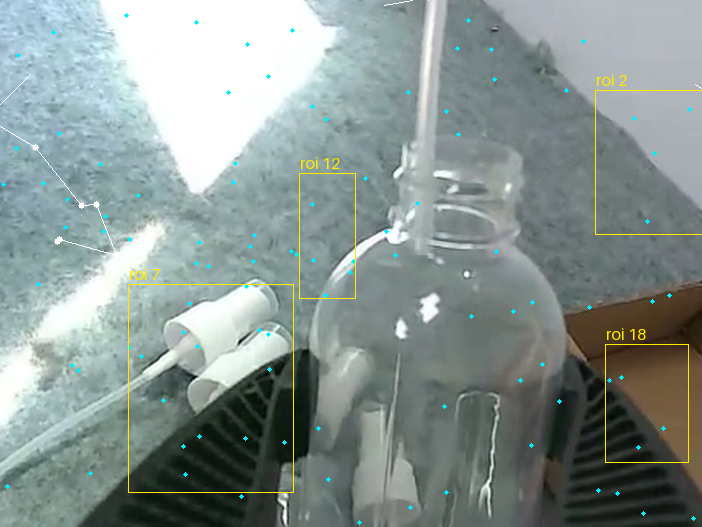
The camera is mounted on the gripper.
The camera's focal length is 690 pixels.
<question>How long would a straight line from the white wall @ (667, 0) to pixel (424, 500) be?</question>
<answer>48.4 cm</answer>
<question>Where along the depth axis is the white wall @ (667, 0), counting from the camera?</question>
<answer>48.3 cm</answer>
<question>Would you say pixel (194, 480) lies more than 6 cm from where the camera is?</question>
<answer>yes</answer>
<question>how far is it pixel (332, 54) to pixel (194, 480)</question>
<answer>36.5 cm</answer>
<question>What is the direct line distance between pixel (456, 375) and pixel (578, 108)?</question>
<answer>43.7 cm</answer>
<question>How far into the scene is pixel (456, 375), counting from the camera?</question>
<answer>11.1 cm</answer>
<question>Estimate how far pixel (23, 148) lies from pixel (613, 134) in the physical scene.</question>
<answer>38.4 cm</answer>
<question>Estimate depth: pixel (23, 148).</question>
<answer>29.6 cm</answer>
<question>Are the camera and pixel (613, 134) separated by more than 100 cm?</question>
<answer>no</answer>
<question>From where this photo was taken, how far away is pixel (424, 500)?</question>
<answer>11.8 cm</answer>
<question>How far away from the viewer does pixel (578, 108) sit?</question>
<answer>49.8 cm</answer>
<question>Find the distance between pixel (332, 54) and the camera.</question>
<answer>42.4 cm</answer>
